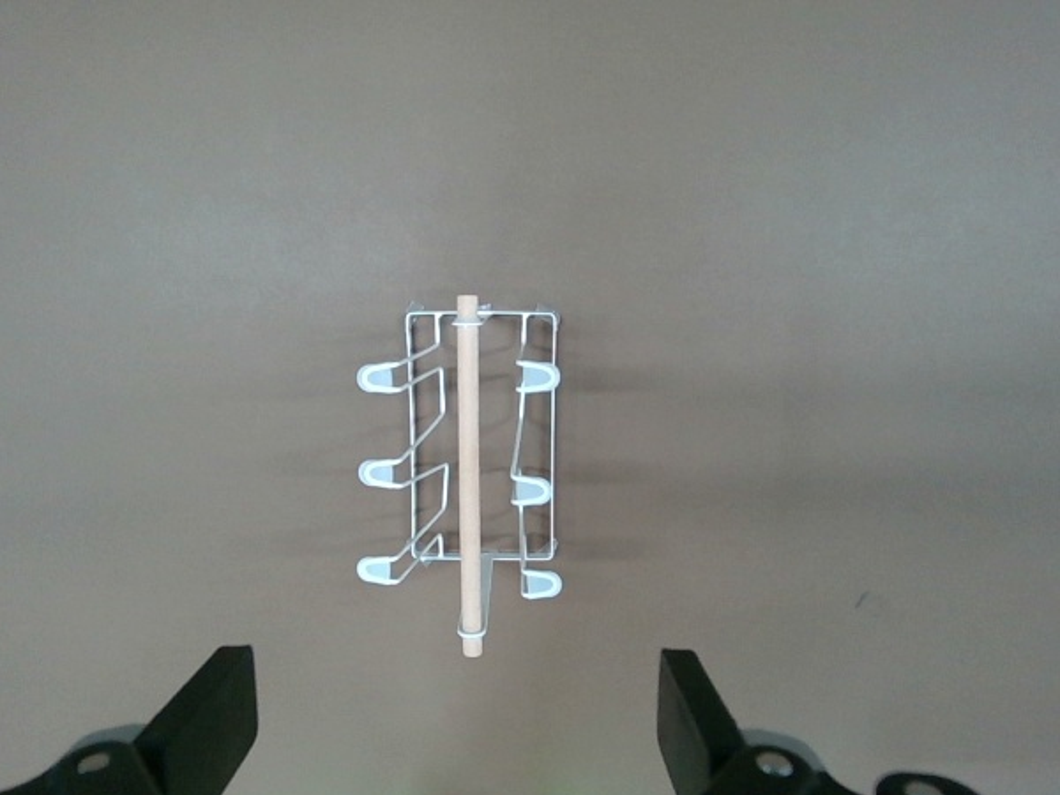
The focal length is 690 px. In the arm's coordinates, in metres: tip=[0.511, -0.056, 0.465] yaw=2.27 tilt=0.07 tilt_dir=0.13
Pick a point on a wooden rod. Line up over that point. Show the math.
Wooden rod: pixel (465, 304)
Spot straight below the gripper: (508, 424)
Gap right in the image: about -0.022 m
Gap up in the image: about 0.102 m
Image right, in the arm's axes = (cos(yaw), sin(yaw)) = (cos(2.27), sin(2.27)) = (-0.644, 0.765)
Image up, in the arm's axes = (-sin(yaw), cos(yaw)) = (-0.765, -0.644)
Move = gap right * image right + gap up * image up = -0.022 * (-0.644, 0.765) + 0.102 * (-0.765, -0.644) = (-0.064, -0.083) m
New position = tip + move = (0.511, -0.056) + (-0.064, -0.083) = (0.447, -0.139) m
Length of the move = sqrt((-0.064)^2 + (-0.083)^2) = 0.105 m
Lined up already (within 0.02 m)? 0.105 >= 0.02, so no
